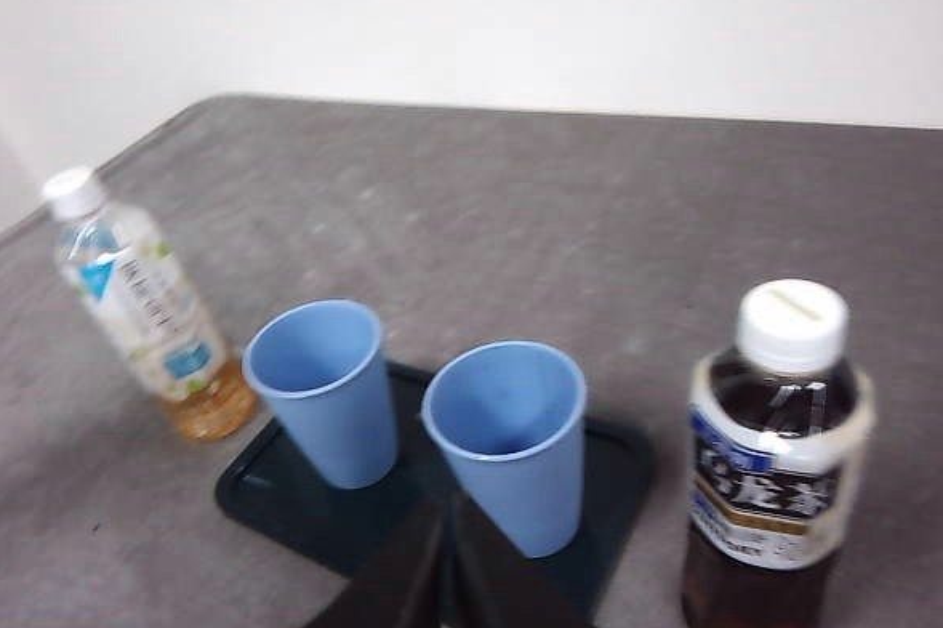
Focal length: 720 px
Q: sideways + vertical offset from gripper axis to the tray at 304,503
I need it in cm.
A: left 9.1 cm; down 19.4 cm
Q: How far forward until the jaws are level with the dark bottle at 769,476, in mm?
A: roughly 119 mm
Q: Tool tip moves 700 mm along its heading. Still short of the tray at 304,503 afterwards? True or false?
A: false
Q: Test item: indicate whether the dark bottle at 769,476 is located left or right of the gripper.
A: right
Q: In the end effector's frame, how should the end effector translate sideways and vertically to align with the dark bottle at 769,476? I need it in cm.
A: right 11.5 cm; down 6.4 cm
